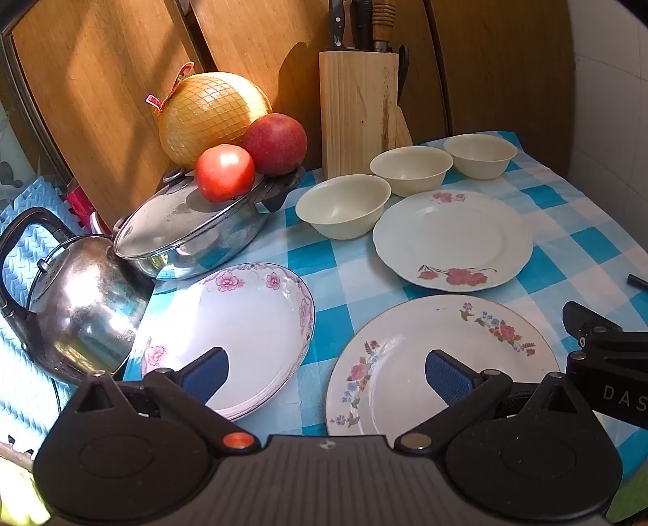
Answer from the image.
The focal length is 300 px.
Need the closer of the knife block at (357,109) and the surface at (516,270) to the camera.

the surface at (516,270)

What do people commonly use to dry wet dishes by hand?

A dish towel

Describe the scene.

A table with a blue and white checked cloth holds three floral plates, three small cream bowls and a lidded metal pot with round produce on top. A metal kettle stands on the left, and a wooden knife block is at the back in front of wooden panels. Black gripper parts fill the bottom of the view.

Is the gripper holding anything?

No, the gripper doesn't appear to be holding anything.

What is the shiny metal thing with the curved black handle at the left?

A kettle

